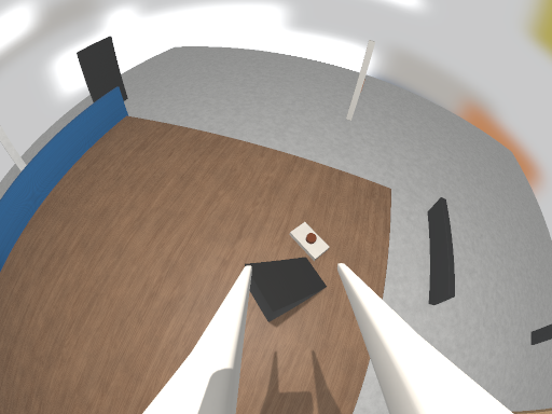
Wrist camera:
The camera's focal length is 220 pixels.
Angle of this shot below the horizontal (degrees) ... 54 degrees
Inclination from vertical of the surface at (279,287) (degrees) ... 45 degrees
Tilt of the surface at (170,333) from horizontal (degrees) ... 0 degrees
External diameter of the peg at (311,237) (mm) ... 25 mm
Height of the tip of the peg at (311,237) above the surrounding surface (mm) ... 10 mm
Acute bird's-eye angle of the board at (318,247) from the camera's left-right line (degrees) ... 51 degrees
